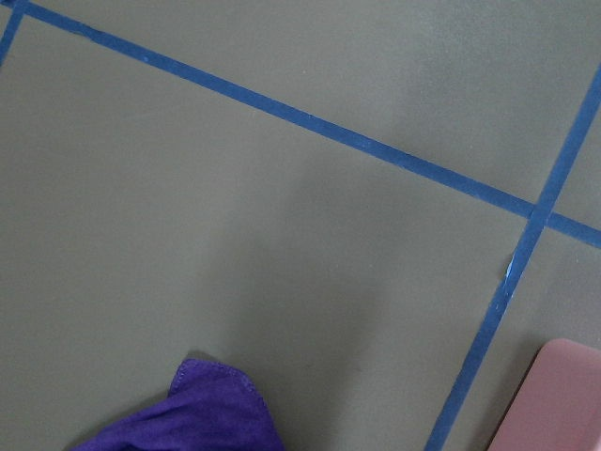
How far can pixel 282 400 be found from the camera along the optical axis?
0.294m

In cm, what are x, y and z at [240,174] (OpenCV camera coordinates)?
(-4.2, -3.4, 30.0)

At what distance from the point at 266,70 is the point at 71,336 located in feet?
0.775

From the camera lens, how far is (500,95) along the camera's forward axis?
0.277 m

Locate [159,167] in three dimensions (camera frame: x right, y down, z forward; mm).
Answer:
(-101, -40, 309)

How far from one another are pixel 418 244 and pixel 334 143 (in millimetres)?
87

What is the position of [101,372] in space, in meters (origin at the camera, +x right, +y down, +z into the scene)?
(-0.143, 0.107, 0.312)

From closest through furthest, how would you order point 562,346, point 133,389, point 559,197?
point 562,346, point 559,197, point 133,389

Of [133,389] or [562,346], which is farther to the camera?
[133,389]

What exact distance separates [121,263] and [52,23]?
0.618 feet

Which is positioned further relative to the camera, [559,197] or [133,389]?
[133,389]

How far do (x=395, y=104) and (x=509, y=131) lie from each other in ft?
0.241

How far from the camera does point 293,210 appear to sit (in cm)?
29.4

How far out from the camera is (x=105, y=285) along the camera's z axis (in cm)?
31.3

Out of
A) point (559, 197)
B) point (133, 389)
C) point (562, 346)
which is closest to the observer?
point (562, 346)

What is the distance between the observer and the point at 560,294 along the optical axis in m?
0.269

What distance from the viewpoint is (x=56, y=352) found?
0.317 meters

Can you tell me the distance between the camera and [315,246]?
0.958ft

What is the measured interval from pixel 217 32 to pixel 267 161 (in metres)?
0.098

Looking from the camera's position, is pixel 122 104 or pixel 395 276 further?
pixel 122 104

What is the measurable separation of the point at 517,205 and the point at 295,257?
0.146 meters

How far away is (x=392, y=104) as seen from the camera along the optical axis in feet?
0.940

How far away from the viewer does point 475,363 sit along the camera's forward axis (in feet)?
0.904
